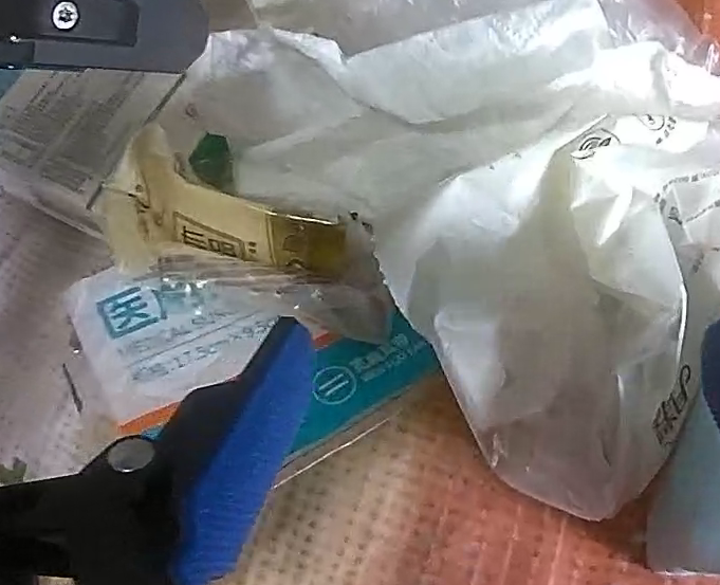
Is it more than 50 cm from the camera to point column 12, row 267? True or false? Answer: false
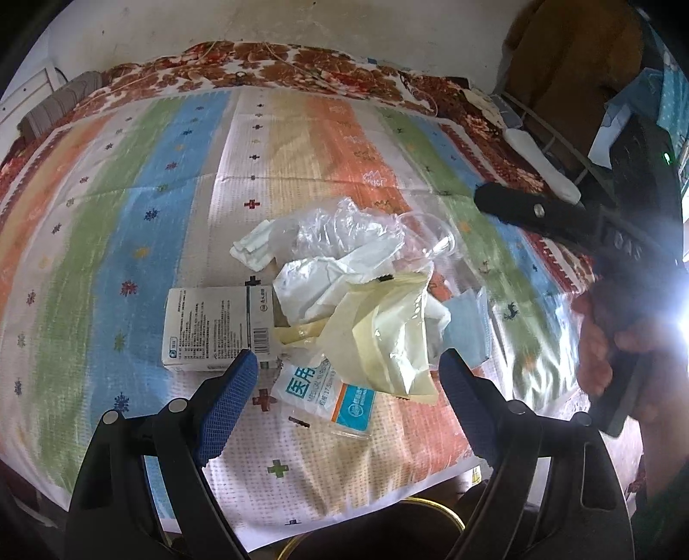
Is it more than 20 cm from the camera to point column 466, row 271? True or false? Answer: true
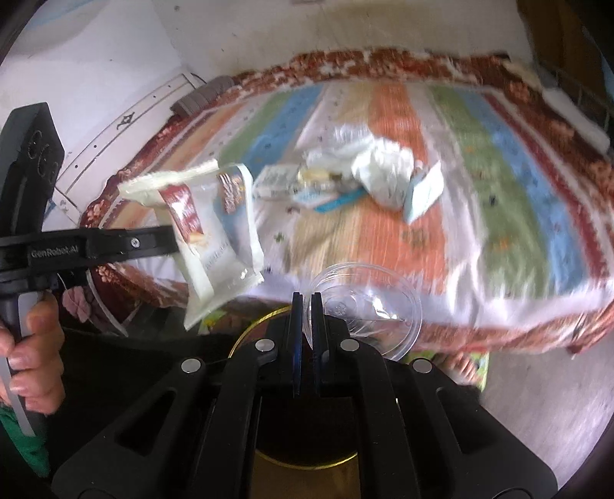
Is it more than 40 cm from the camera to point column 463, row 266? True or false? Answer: false
